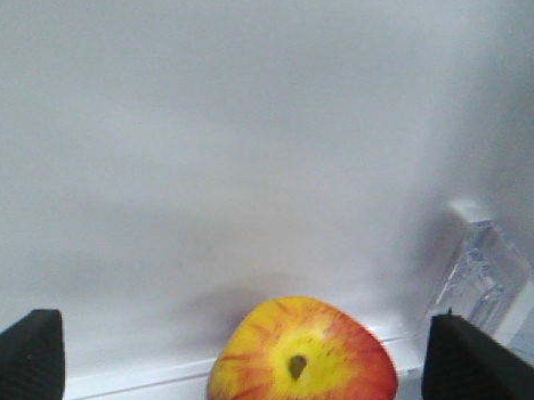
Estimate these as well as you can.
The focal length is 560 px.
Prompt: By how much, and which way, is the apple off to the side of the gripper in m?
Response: 0.019 metres right

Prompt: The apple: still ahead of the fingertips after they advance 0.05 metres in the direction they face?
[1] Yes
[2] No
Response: [1] Yes

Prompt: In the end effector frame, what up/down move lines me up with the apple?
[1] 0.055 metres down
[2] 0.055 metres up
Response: [1] 0.055 metres down

